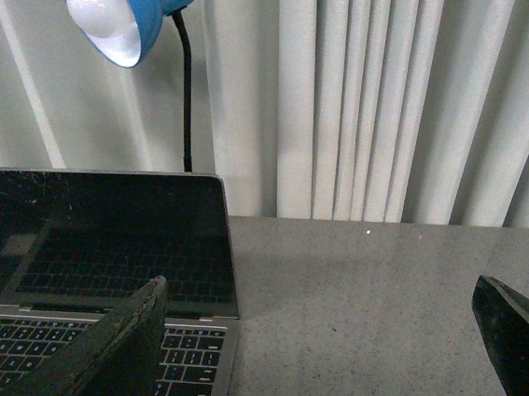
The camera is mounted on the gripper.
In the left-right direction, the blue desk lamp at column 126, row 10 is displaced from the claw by 162 millimeters left.
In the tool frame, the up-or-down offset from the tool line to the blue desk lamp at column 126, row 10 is 54 millimeters up.
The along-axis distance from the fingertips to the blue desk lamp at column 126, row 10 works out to 325 millimeters.
